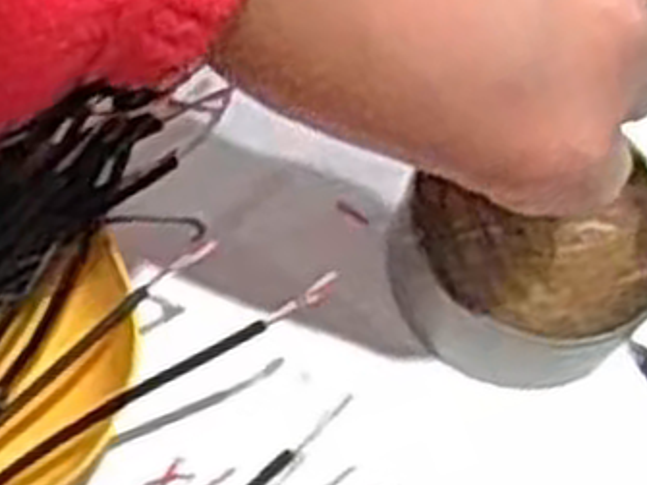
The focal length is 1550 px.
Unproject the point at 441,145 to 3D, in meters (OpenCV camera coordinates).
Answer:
(0.022, -0.018, 0.298)

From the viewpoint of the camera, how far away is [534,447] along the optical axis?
0.377 meters

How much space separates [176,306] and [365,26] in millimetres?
113

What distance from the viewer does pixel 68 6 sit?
256mm

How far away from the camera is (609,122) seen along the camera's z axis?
0.293m

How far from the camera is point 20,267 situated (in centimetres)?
33.9

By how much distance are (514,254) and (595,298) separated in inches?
0.84

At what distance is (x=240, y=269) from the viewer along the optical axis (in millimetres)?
384

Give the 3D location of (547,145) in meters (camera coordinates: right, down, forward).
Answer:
(0.040, -0.017, 0.292)

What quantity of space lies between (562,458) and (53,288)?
0.128 meters

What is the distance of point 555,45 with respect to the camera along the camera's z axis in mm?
290

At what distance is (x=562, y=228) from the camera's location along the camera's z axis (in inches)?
15.20

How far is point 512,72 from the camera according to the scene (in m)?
0.287

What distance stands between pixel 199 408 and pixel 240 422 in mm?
10

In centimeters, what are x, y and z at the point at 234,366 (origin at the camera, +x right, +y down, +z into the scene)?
(-2.1, 2.9, 36.9)

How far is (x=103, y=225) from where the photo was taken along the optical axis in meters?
0.346
